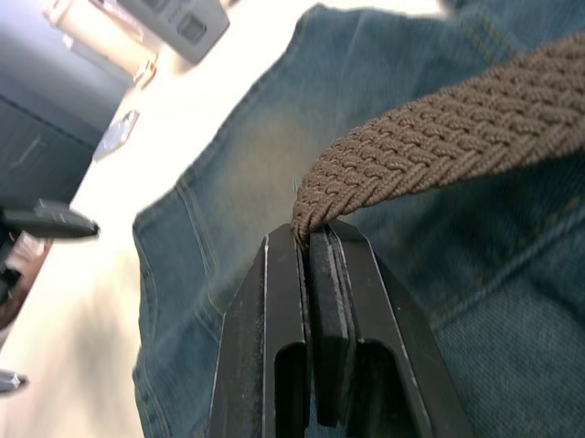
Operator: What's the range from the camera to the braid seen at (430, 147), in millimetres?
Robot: 73 mm.
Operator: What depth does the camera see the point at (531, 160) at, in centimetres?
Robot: 6.3 cm.
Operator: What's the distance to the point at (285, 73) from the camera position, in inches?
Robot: 10.7 in.
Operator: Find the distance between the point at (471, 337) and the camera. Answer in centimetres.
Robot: 10.0 cm.
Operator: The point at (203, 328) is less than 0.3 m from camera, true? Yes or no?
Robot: Yes.
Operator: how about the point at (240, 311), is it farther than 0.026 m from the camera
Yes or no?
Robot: Yes.
